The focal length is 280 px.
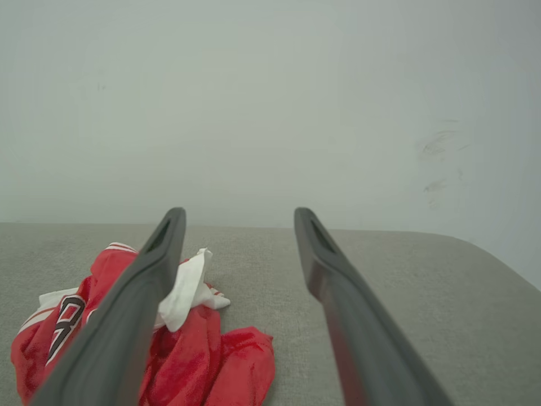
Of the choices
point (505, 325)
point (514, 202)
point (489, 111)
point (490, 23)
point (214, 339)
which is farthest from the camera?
point (514, 202)

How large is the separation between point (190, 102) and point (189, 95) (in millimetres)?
17

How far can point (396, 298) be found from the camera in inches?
13.18

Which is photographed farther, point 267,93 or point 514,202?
point 514,202

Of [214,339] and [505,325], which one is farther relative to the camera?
[505,325]

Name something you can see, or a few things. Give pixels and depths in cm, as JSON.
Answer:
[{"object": "garment", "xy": [193, 350], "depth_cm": 19.9}]

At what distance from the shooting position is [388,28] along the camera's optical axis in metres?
0.548

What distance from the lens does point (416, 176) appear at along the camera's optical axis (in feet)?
2.152

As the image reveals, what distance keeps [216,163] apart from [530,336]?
1.876 ft

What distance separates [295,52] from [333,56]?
0.077m

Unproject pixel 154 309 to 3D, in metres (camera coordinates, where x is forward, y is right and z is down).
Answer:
(0.075, -0.033, 0.030)

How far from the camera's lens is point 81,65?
55.8cm

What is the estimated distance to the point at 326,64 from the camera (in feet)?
1.870

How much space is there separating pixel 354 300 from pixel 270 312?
0.806ft

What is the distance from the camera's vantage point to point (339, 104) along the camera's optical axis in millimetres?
598

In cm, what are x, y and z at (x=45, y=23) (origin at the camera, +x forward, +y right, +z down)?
(52.6, -49.2, -39.6)

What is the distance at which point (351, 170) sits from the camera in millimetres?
650

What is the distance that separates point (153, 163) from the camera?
64.0cm
